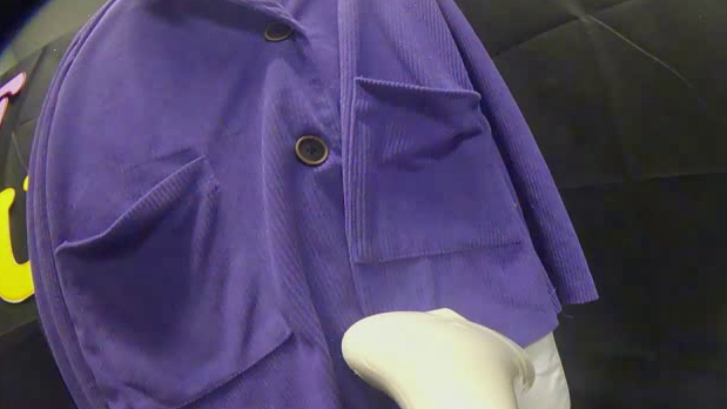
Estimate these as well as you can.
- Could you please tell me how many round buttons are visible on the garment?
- Two buttons
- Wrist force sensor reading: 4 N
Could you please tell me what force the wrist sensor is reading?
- The wrist force sensor is reading 4 N.
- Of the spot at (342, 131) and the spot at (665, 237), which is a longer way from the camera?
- The spot at (665, 237).
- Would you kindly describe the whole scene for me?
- A purple ribbed garment with patch pockets and dark round buttons fills much of the view. A smooth, off-white object with a rounded end is in front of it at the bottom. Behind is a dark, creased backdrop, with parts of colourful yellow and pink shapes at the left edge.
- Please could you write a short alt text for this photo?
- A purple corduroy jacket in front of a dark backdrop, with a smooth white object near its lower edge.
